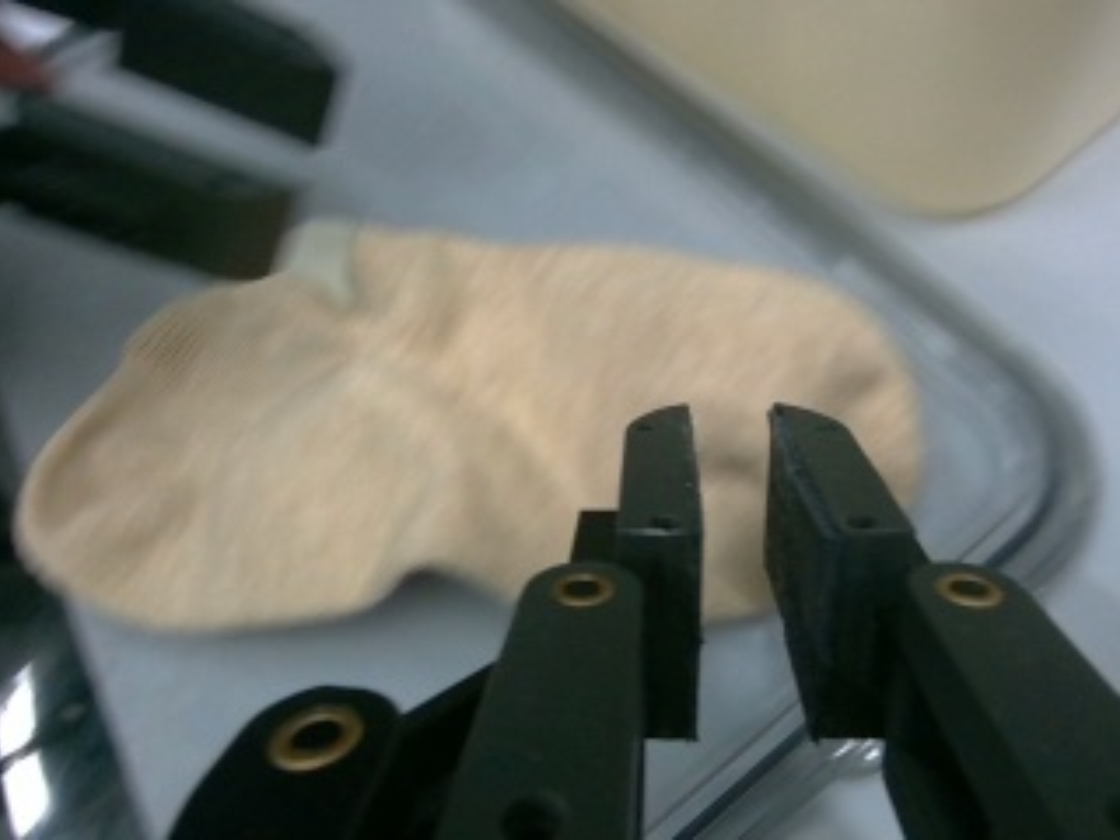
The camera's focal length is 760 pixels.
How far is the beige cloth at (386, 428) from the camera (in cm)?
13.0
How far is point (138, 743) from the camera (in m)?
0.130
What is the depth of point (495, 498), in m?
0.117
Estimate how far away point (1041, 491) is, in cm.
13.3
